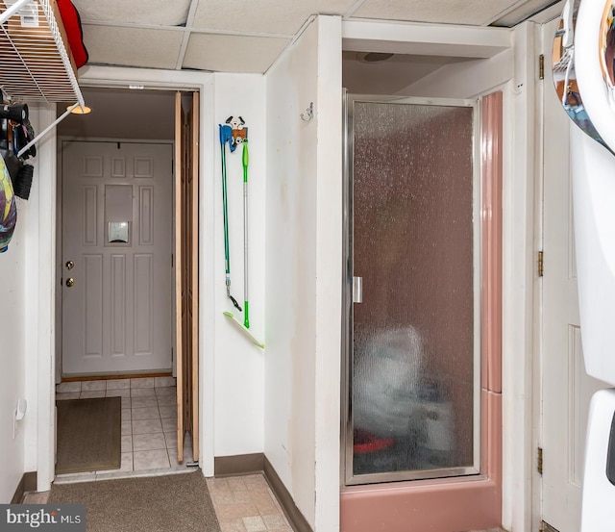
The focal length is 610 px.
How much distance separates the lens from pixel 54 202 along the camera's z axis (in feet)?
10.2

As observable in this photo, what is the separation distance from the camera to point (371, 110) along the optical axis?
253 centimetres

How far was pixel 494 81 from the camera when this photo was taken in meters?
2.63

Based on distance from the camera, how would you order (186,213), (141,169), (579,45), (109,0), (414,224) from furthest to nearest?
(141,169)
(186,213)
(414,224)
(109,0)
(579,45)

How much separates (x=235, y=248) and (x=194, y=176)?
0.48 m

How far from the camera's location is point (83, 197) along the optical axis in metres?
5.39

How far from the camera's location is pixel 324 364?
2428 millimetres

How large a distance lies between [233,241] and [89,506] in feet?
4.86

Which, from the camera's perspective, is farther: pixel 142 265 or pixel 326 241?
pixel 142 265

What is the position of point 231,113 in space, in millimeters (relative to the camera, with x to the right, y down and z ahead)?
(-412, -824, 3279)

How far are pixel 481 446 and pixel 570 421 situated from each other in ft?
1.60

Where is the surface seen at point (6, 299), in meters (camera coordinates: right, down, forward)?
(-1.31, 0.15, 2.64)

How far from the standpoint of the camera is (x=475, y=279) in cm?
268

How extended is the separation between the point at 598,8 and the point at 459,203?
1.70 metres

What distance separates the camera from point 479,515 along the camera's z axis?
2.61m

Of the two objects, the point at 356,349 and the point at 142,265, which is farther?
the point at 142,265

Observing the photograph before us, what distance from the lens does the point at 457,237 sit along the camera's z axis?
105 inches

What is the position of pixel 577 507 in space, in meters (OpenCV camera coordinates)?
(1.00, 0.90, 2.26)

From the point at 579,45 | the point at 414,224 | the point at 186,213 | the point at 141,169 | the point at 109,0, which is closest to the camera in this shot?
the point at 579,45

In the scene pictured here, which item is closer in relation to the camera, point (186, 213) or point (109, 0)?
point (109, 0)

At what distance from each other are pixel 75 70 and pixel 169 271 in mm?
3203

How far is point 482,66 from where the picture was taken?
2.73 meters

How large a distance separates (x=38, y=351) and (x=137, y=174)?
2728 mm
